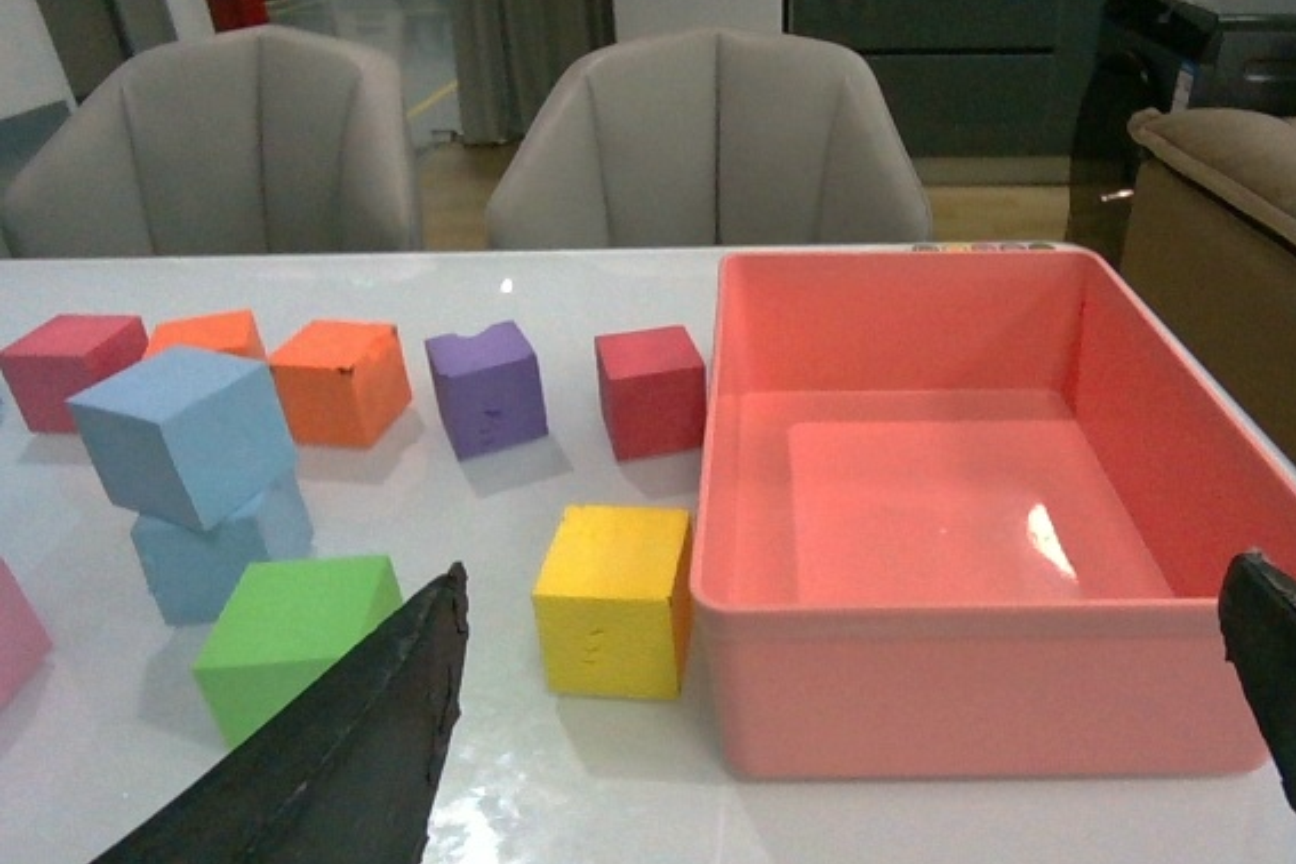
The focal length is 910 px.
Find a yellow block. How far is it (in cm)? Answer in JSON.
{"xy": [611, 597], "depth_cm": 37.8}
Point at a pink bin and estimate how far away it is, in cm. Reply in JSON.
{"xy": [986, 488], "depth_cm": 54.2}
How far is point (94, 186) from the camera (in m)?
1.029
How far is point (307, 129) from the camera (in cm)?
106.0
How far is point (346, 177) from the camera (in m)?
1.039
